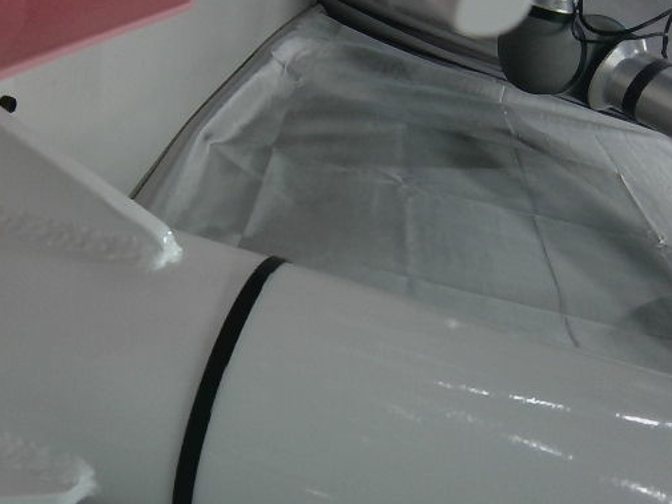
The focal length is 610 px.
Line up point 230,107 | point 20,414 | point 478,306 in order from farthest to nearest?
point 230,107 → point 478,306 → point 20,414

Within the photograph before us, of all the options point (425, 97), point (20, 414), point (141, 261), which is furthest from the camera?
point (425, 97)

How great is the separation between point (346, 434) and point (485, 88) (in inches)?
44.47

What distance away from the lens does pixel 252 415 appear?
0.706 ft

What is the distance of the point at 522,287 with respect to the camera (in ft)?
2.34

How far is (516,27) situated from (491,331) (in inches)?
27.83

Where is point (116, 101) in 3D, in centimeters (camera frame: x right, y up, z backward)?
(-18.9, 12.9, -51.7)

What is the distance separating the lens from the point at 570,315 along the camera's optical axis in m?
0.69

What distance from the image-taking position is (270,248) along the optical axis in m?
0.65

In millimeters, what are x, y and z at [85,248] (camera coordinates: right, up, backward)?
(-95, 1, -230)

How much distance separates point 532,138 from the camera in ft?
3.54

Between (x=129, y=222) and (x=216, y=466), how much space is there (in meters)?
0.10

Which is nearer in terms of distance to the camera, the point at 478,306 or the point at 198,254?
the point at 198,254

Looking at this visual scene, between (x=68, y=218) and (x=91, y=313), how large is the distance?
38 mm

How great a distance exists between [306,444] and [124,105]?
0.42 metres

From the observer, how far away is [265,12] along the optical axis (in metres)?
0.93

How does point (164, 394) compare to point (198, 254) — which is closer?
point (164, 394)

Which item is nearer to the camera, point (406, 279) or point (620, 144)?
point (406, 279)

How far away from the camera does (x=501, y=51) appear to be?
0.90 metres

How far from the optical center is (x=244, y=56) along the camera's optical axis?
88.5cm

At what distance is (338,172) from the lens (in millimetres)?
818

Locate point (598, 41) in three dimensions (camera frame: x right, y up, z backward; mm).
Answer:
(365, 293, -861)

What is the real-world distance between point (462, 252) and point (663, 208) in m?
0.43
